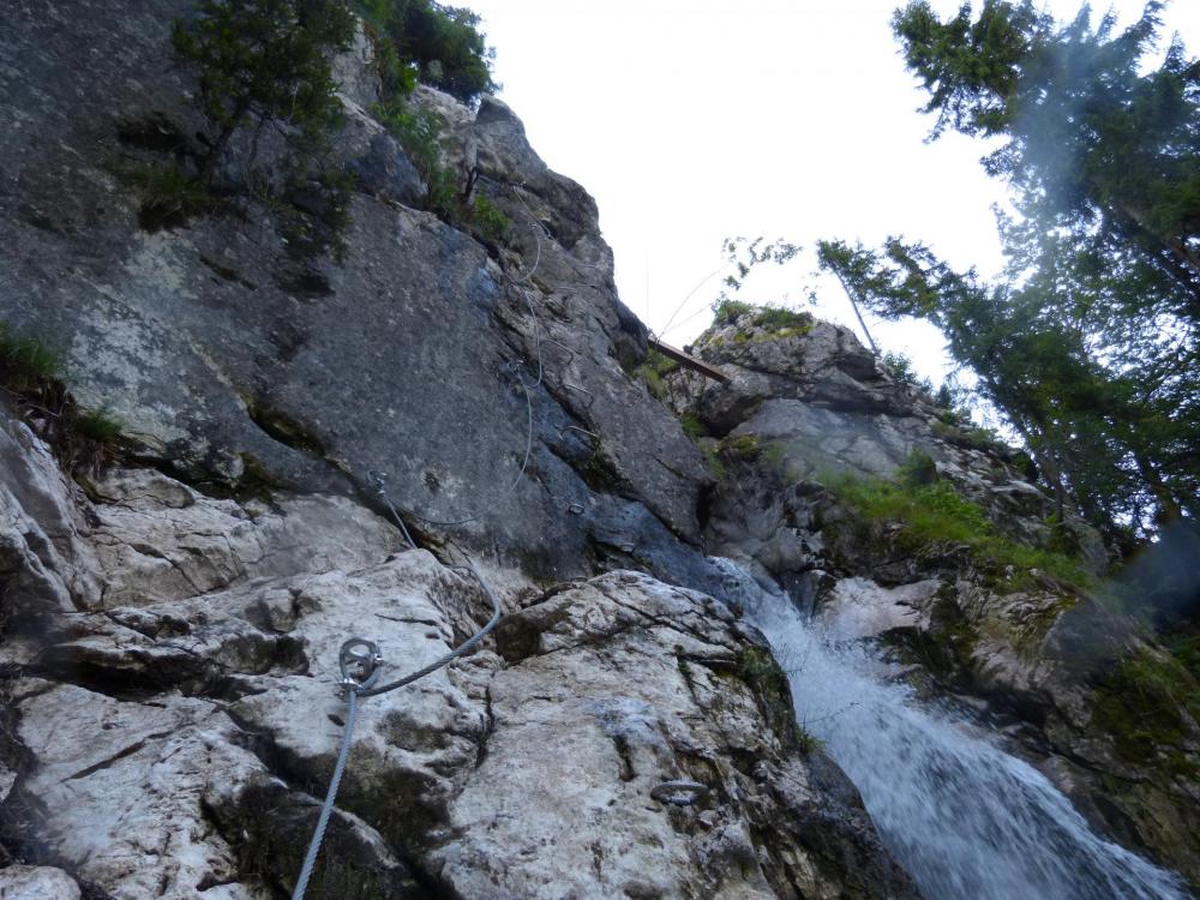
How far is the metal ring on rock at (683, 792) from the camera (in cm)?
351.8
